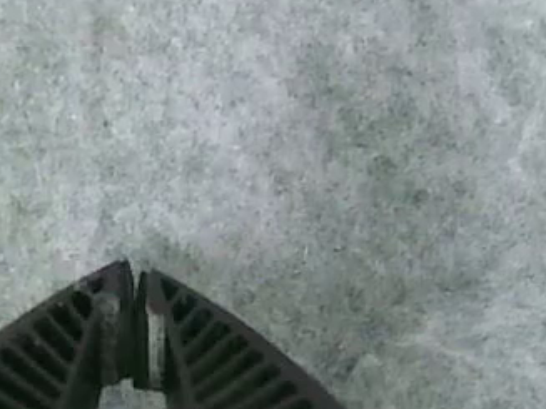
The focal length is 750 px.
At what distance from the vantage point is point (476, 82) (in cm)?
18.1

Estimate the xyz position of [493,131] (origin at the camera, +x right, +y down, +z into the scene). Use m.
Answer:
(0.051, -0.017, 0.182)

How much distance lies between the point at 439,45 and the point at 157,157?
0.073 meters

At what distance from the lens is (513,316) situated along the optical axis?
17.9 centimetres

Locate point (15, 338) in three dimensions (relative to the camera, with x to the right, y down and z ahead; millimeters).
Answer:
(-36, 19, 103)

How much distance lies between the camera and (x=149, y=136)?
0.488 ft

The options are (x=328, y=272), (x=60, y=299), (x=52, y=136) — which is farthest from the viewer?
(x=328, y=272)

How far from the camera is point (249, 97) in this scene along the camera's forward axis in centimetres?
15.8

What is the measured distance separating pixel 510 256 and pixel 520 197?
0.014 meters

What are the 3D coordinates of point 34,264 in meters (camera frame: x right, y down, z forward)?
(-0.044, 0.011, 0.137)

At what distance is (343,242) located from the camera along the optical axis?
16.4 cm

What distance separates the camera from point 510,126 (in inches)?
7.22

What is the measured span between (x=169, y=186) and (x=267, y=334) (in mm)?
36

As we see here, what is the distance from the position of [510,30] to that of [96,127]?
4.07 inches

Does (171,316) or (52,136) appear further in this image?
(52,136)

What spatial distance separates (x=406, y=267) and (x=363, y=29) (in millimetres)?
54

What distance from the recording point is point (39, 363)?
10.4cm

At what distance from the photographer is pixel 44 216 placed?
0.139 metres

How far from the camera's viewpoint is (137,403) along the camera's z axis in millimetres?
143

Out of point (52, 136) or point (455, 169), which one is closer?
point (52, 136)

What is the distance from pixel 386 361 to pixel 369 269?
0.019 m

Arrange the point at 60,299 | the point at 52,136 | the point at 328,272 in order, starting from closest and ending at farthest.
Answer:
the point at 60,299, the point at 52,136, the point at 328,272

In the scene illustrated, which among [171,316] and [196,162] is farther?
[196,162]
